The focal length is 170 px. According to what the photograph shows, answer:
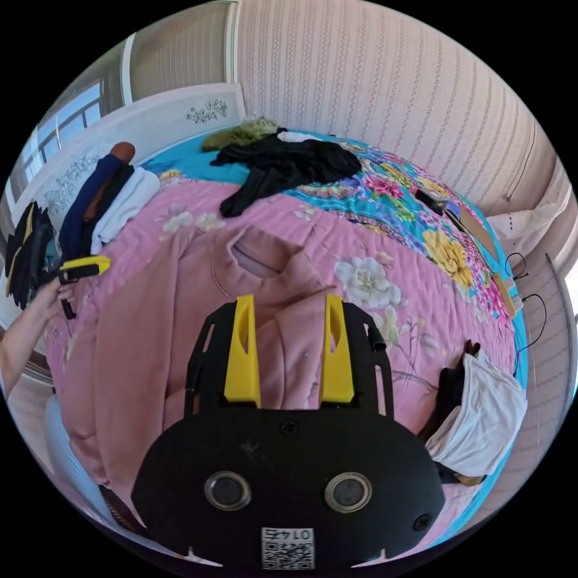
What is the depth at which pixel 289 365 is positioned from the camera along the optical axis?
0.501 ft

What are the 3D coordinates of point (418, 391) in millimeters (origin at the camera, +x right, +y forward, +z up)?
(175, 169, -130)

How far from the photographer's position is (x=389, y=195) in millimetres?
406

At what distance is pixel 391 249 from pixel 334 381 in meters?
0.31

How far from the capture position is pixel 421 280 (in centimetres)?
25.4

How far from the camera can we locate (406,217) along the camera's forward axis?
0.36 m

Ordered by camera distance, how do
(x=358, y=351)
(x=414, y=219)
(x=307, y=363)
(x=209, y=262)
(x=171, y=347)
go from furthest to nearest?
1. (x=414, y=219)
2. (x=209, y=262)
3. (x=171, y=347)
4. (x=307, y=363)
5. (x=358, y=351)

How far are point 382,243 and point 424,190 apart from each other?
39.9cm

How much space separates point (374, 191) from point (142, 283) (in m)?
0.61

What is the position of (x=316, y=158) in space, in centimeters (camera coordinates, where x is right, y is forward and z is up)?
(7.3, 37.8, 38.0)

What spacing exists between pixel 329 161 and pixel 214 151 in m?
0.56

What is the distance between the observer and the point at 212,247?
0.26 m

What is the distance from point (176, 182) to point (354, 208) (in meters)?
0.54

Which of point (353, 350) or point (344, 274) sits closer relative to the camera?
point (353, 350)

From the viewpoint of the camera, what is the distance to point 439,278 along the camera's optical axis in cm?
26.5

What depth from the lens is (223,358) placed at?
0.07 meters

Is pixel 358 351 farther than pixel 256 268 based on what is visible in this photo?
No

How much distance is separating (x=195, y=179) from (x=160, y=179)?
0.654ft

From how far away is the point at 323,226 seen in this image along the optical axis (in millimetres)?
302

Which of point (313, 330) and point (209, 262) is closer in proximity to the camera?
point (313, 330)

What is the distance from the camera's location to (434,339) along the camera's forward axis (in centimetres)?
20.2

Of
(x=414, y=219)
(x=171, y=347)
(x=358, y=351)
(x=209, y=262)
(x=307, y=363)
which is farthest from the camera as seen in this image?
(x=414, y=219)

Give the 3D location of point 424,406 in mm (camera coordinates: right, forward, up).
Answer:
(187, 159, -153)
